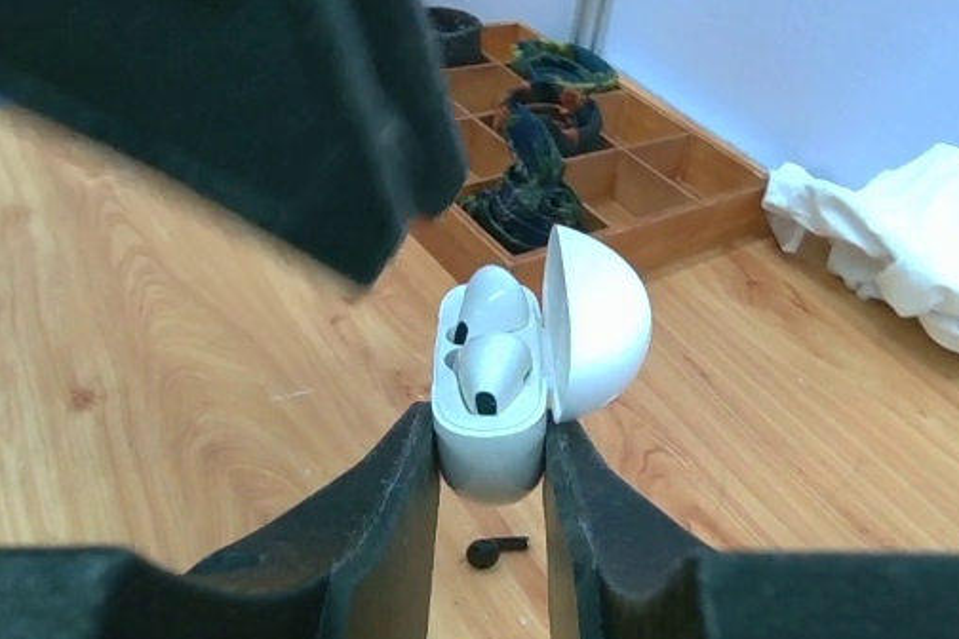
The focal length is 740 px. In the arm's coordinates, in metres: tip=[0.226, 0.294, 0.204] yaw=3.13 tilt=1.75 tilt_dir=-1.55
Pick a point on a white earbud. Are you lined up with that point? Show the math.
White earbud: at (495, 362)
Going straight down, the gripper lands at: (493, 425)
Gap right in the picture ≈ -0.002 m
Gap up in the picture ≈ -0.006 m (as if seen from straight overhead; perspective puts the point's pixel above the landing spot)
Picture right, in the arm's axes = (cos(yaw), sin(yaw)) = (cos(3.13), sin(3.13)) = (-1.000, 0.012)
Picture up, in the arm's axes = (-sin(yaw), cos(yaw)) = (-0.012, -1.000)
Move = gap right × picture right + gap up × picture up = -0.002 × (-1.000, 0.012) + (-0.006) × (-0.012, -1.000) = (0.002, 0.006) m
Target = tip + move = (0.226, 0.294) + (0.002, 0.006) = (0.228, 0.300) m
Length of the move = √(0.002² + 0.006²) = 0.006 m
Lined up (within 0.02 m)? 0.006 < 0.02, so yes
